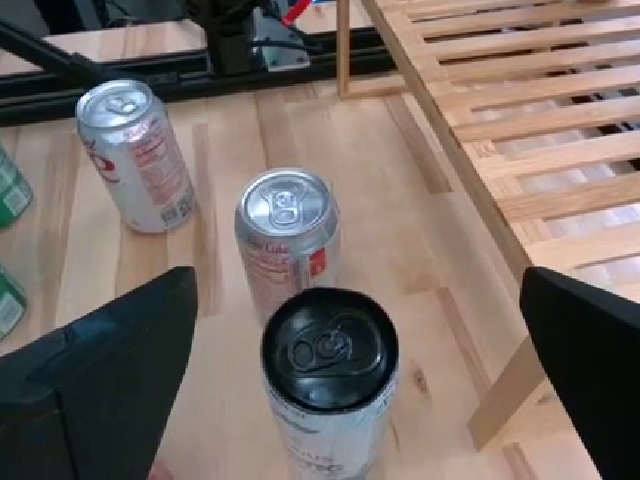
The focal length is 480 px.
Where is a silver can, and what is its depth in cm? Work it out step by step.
Location: (287, 244)
Endpoints: (241, 253), (338, 227)
Apparent span = sqrt((338 - 241)^2 + (253 - 227)^2) = 100 px
True span: about 6.0 cm
Depth = focal length * true span / apparent span = 480 * 6.0 / 100 = 28.8 cm
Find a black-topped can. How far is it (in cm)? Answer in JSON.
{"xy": [330, 369], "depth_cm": 18.4}
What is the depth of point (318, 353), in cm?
18.8
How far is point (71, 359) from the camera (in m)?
0.065
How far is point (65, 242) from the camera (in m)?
0.419
